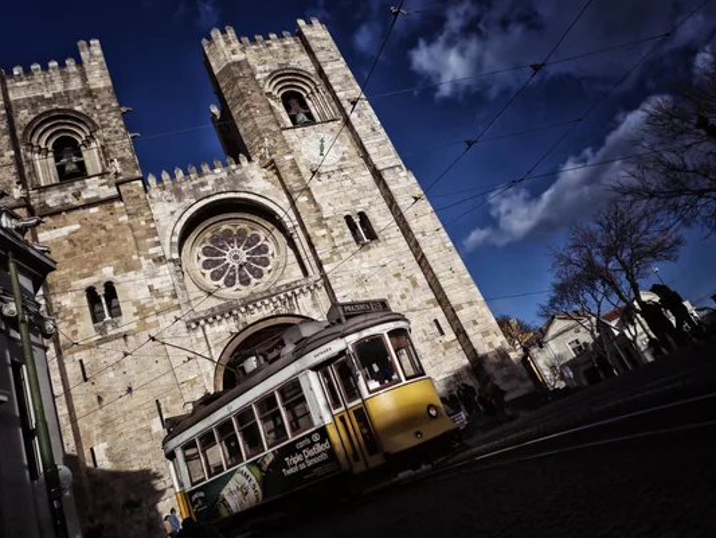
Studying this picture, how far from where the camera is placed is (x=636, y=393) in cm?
602

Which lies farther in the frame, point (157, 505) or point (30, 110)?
point (30, 110)

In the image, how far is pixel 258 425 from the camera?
761cm

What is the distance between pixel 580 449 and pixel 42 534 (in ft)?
25.1

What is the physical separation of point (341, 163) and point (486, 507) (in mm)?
16458

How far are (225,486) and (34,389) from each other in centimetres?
365

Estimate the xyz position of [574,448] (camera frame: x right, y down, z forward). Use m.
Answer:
(2.07, 1.72, 4.23)

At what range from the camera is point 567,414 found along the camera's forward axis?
6.93m

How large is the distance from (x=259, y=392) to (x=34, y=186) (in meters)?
14.3

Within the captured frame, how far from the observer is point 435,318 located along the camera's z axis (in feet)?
52.2

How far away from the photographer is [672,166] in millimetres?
10793

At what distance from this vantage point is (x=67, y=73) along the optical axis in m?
19.2

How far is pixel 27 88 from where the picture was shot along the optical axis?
18423 mm

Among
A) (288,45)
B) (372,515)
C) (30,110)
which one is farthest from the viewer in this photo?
(288,45)

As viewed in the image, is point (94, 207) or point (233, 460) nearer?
point (233, 460)

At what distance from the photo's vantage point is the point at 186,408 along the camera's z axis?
1297 cm

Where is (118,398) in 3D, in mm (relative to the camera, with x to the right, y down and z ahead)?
(-7019, 3800, 12964)

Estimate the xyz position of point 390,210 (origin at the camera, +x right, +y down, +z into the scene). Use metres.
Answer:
(1.31, -2.38, 17.94)

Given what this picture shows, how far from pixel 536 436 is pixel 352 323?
10.6 feet

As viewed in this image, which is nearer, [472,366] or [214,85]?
[472,366]

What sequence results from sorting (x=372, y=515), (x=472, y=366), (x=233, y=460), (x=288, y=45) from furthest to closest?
1. (x=288, y=45)
2. (x=472, y=366)
3. (x=233, y=460)
4. (x=372, y=515)

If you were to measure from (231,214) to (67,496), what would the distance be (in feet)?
39.0

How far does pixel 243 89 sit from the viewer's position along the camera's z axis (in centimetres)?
1927
